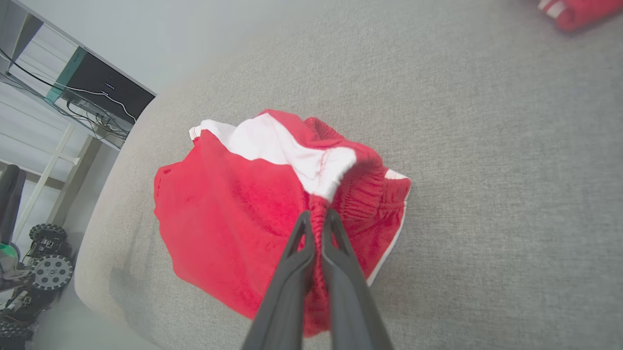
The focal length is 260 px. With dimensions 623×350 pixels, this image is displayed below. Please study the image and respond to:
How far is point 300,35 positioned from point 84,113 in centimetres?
169.9

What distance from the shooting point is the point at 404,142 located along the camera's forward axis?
17.1 cm

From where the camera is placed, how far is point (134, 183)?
42.1cm

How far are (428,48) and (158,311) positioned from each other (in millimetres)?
356

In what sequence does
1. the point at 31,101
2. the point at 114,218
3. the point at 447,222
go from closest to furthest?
the point at 447,222
the point at 114,218
the point at 31,101

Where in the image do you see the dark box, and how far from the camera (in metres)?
[107, 88], 1.307 metres

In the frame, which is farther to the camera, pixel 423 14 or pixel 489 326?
pixel 423 14

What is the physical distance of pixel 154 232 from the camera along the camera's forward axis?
0.32 metres

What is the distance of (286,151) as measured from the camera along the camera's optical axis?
0.468 feet

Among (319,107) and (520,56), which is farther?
(319,107)

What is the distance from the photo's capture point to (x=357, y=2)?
0.931 ft

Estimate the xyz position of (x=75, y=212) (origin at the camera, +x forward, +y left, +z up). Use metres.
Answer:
(1.733, 1.654, -0.258)

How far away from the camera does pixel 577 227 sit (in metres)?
0.11

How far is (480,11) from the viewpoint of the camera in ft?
0.60

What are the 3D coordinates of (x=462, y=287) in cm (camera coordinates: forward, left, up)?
(12.3, -7.7, -5.7)

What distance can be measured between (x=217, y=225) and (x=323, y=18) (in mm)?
271

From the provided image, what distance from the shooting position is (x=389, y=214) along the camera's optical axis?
0.14 meters

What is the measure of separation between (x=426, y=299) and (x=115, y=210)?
0.50 meters
